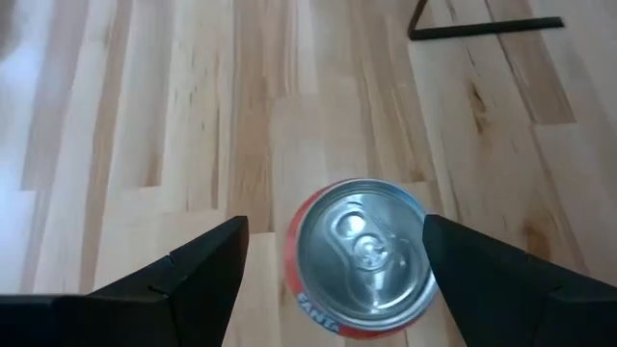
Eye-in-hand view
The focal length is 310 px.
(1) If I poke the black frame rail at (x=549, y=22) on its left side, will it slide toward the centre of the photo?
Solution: No
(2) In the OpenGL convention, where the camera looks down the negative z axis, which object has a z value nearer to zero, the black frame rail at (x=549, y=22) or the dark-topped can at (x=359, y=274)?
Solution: The dark-topped can
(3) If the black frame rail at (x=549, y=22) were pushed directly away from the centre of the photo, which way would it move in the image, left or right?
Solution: Right
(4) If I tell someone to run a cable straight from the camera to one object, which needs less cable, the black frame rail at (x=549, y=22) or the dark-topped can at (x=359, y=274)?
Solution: The dark-topped can
